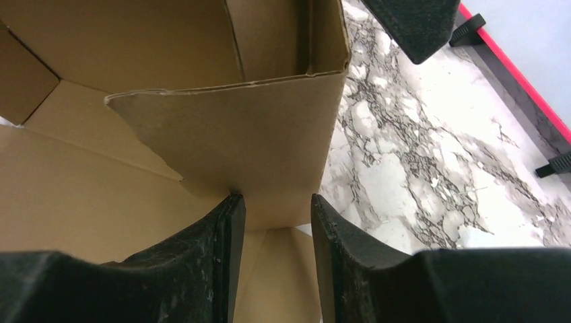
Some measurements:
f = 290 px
### Which is closer: the spot at pixel [337, 58], the spot at pixel [538, 192]?
The spot at pixel [337, 58]

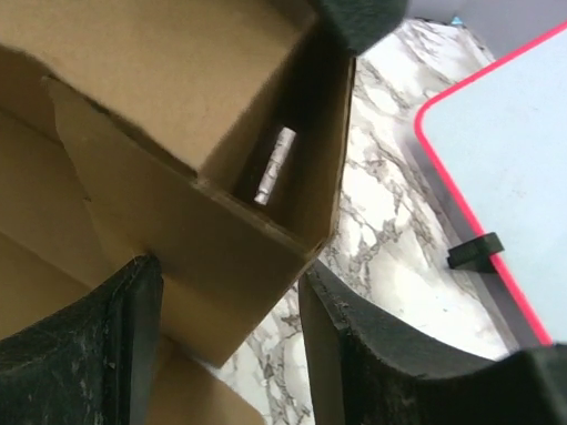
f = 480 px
### Which is closer: the spot at pixel [458, 188], the spot at pixel [152, 158]?
The spot at pixel [152, 158]

